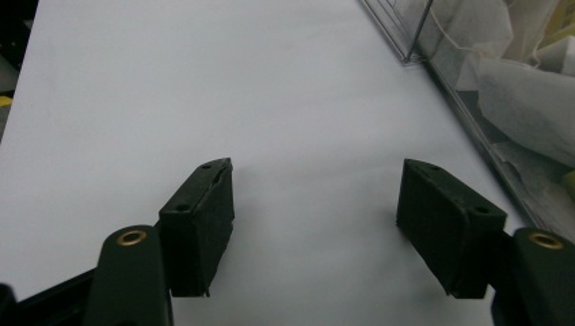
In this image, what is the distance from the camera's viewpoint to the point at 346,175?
0.117 m

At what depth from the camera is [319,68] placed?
14.6cm

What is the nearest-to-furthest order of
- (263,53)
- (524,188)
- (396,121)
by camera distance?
1. (524,188)
2. (396,121)
3. (263,53)

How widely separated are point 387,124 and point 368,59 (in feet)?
0.134

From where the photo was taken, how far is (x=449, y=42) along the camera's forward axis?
12.0 cm

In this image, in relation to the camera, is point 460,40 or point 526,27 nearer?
point 526,27

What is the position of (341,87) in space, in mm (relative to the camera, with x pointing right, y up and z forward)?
(26, 36, 140)

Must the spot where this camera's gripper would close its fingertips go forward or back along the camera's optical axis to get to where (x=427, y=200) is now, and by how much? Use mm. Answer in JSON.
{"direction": "back", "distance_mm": 36}

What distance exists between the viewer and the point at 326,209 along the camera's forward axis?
4.35 inches

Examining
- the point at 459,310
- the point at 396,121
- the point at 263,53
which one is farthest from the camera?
the point at 263,53

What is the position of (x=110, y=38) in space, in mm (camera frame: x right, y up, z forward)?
(-97, 68, 161)

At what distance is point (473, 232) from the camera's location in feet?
0.203

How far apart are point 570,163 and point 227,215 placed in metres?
0.105

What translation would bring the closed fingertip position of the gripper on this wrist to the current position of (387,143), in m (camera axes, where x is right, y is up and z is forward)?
(0.032, 0.015, 0.012)

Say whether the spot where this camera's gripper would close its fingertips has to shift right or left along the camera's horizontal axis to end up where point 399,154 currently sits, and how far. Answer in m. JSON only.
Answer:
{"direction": "right", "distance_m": 0.036}

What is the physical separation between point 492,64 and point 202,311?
0.419 ft

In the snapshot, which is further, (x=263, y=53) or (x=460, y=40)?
(x=263, y=53)

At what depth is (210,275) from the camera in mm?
73

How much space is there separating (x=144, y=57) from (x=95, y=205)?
8.2 cm

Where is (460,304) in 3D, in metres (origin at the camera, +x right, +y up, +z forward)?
(0.050, -0.041, 0.083)

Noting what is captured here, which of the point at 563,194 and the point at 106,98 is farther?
the point at 106,98

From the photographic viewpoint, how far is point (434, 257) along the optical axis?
74 mm

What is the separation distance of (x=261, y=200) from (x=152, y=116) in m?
0.066

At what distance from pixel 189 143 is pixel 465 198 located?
0.103 m

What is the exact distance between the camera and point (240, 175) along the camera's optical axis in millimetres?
118

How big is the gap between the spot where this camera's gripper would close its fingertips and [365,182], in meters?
0.021

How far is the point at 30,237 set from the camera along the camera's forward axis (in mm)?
108
